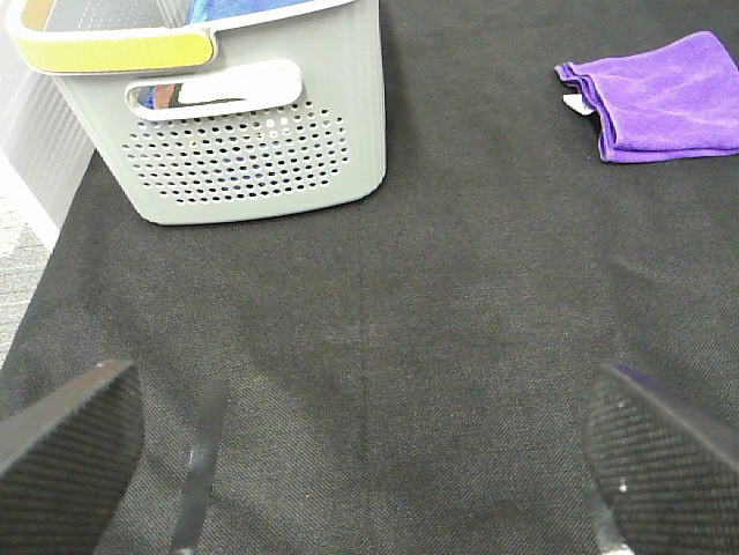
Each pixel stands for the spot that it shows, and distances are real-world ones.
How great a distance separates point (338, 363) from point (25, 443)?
0.981 ft

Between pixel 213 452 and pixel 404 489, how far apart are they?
117 mm

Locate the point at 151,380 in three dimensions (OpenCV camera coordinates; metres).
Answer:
(-0.143, 0.085, 0.381)

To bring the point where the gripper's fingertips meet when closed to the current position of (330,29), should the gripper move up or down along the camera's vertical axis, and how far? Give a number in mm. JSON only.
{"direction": "up", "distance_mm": 164}

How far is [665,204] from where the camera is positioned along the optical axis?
0.432m

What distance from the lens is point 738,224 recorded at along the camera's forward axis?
0.413m

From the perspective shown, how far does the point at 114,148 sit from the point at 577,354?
13.37 inches

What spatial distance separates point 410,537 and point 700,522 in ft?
0.797

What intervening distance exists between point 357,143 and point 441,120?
0.434 feet

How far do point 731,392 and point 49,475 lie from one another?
365 mm

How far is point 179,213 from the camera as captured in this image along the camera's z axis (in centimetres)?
45.3

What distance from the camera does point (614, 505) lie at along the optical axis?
11.2 centimetres

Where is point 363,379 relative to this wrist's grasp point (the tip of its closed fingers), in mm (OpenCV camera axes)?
(-3, 50, 246)

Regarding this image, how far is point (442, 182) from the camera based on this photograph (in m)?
0.471

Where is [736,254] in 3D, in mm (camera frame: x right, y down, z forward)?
(254, 2, 397)

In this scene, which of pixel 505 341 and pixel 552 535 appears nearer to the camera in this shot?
pixel 552 535

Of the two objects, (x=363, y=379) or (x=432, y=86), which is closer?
(x=363, y=379)

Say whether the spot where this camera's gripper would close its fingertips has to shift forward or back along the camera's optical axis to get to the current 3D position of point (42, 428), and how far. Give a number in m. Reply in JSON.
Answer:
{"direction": "back", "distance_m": 0.034}

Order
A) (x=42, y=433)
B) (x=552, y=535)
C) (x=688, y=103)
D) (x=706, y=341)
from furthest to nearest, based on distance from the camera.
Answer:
(x=688, y=103) → (x=706, y=341) → (x=552, y=535) → (x=42, y=433)

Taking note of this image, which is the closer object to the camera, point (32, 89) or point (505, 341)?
point (505, 341)

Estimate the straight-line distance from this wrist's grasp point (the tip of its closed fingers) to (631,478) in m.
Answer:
0.052

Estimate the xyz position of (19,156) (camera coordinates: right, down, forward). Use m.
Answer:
(-0.325, -0.089, 0.537)

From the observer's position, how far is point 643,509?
0.339ft

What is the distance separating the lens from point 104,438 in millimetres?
102

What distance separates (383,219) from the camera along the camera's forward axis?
1.488 ft

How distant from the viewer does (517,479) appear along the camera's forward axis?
0.317m

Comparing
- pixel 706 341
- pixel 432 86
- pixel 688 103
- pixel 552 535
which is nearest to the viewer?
pixel 552 535
